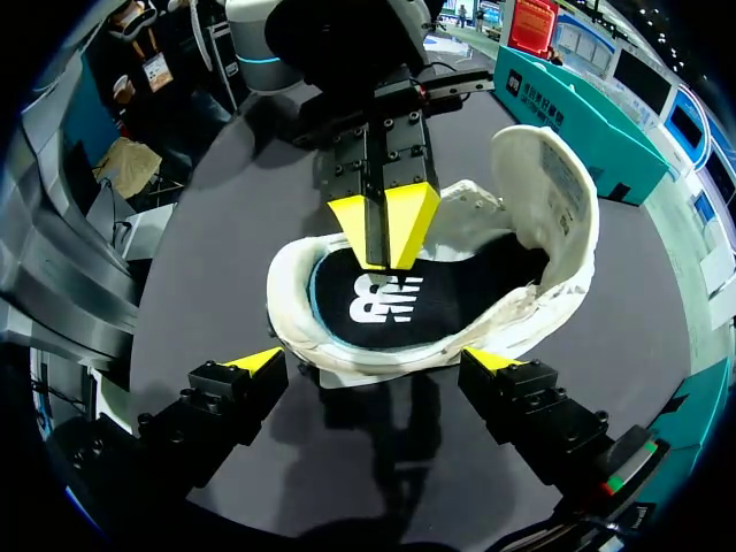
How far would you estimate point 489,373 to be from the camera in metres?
0.077

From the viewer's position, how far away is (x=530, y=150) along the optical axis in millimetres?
85

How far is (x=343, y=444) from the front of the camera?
0.155m

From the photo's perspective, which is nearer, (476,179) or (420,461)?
(420,461)

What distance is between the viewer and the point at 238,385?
0.063 m

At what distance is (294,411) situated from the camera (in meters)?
0.168

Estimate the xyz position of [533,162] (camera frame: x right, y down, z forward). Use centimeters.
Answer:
(7.6, -4.8, 9.0)

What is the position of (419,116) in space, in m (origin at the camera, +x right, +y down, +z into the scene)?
(0.023, -0.073, 0.104)

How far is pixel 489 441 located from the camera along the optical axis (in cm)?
14.9

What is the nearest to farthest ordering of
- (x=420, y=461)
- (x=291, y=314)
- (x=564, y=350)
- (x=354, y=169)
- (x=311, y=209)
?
(x=291, y=314), (x=354, y=169), (x=420, y=461), (x=564, y=350), (x=311, y=209)

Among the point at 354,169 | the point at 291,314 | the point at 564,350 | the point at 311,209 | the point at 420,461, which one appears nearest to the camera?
the point at 291,314

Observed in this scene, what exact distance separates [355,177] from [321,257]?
0.143 feet

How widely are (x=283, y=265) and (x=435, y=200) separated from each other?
7.3cm

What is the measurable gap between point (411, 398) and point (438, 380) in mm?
27

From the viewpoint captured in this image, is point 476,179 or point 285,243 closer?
point 285,243

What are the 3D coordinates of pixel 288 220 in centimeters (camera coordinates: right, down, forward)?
(-9.5, -4.9, 25.8)

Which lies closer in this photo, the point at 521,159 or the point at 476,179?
the point at 521,159

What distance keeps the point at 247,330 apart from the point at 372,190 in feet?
0.570

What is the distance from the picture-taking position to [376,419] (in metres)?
0.165

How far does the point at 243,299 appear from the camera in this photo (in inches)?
8.47

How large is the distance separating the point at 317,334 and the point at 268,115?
471mm

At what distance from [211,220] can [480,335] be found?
0.321 metres

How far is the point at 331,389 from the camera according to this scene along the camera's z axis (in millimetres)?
178
